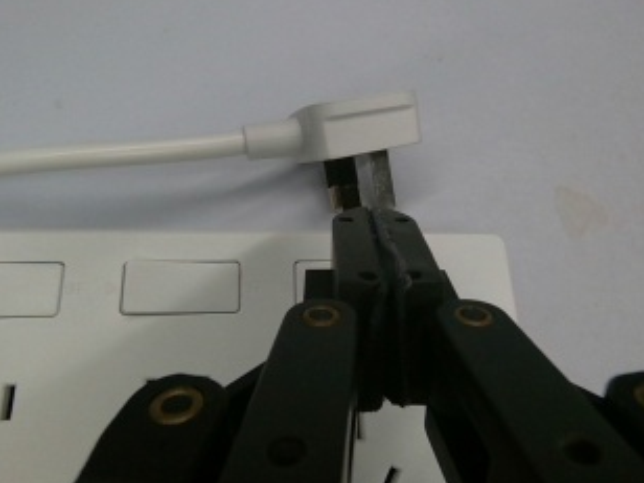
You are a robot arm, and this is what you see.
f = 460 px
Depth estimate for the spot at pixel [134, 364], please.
Roughly 111 millimetres.
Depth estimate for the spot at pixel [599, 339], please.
Roughly 152 millimetres.
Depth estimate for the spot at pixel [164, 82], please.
Roughly 164 millimetres.
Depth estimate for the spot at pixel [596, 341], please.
Roughly 151 millimetres.
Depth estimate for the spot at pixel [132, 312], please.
Roughly 115 millimetres.
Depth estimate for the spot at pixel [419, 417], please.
Roughly 114 millimetres.
